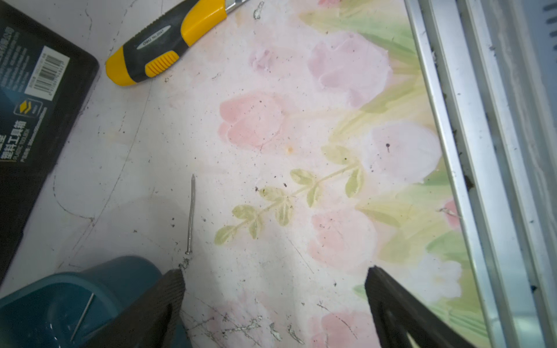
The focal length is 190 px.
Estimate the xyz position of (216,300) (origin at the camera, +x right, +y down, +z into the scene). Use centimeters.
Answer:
(-5.9, 12.5, 19.8)

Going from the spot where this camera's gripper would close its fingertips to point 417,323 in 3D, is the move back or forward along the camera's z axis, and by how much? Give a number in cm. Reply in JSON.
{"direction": "back", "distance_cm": 3.1}

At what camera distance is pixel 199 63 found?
0.202 meters

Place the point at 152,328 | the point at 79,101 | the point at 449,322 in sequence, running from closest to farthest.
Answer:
the point at 152,328, the point at 449,322, the point at 79,101

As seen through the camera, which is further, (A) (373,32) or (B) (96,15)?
(B) (96,15)

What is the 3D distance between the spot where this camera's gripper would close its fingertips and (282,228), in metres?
0.098

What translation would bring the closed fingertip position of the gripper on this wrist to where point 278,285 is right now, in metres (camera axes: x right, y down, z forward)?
(0.004, 0.057, 0.097)

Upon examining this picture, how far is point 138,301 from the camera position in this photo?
7.3 centimetres

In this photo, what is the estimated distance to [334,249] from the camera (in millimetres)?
188

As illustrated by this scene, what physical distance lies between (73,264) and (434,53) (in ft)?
1.373

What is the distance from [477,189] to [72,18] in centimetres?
44.5

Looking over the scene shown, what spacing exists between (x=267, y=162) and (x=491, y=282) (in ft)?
0.741

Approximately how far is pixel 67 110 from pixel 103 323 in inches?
8.30

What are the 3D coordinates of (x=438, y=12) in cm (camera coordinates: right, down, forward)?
(15.1, -13.6, 18.0)

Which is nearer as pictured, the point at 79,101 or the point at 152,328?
the point at 152,328

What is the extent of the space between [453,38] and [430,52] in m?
0.022

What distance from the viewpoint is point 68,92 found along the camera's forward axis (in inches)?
7.59

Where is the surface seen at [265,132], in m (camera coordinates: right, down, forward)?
(-0.009, -0.035, 0.195)

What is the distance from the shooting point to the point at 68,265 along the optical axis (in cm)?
21.4

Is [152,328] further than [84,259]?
No

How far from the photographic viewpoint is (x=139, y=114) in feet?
0.682

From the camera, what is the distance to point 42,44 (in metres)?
0.161

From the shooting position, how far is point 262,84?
0.196 m

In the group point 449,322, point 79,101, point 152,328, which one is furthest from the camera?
point 79,101

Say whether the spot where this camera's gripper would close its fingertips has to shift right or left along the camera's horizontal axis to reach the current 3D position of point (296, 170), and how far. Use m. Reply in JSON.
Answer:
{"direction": "right", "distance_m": 0.022}

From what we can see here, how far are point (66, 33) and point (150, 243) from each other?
237 mm

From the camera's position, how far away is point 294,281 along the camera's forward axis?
191mm
